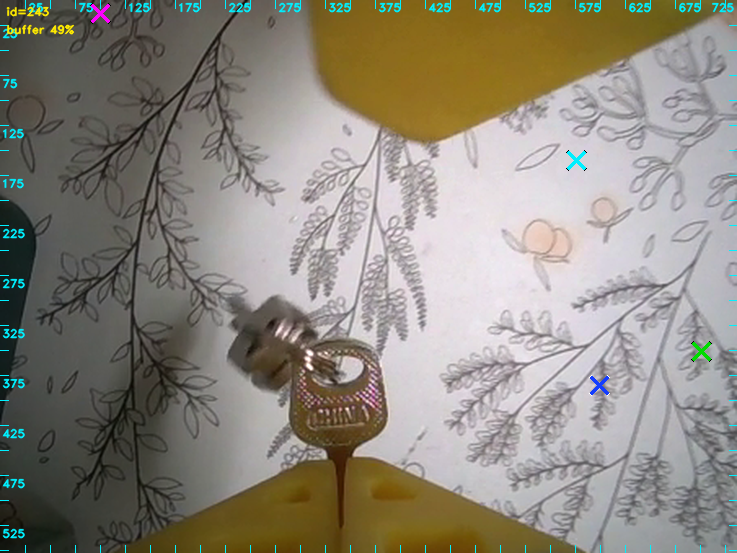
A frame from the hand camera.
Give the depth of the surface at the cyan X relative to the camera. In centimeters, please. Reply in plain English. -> Looking through the camera, the surface at the cyan X is about 17.4 centimetres away.
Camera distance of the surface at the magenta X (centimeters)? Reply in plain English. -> The estimated depth of the surface at the magenta X from the camera is 15.3 centimetres.
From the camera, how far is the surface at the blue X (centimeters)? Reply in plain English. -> The estimated depth of the surface at the blue X from the camera is 17.0 centimetres.
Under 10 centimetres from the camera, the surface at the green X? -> no
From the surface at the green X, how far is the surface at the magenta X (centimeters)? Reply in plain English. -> Measured point to point, the surface at the green X and the surface at the magenta X are 18.0 centimetres apart.
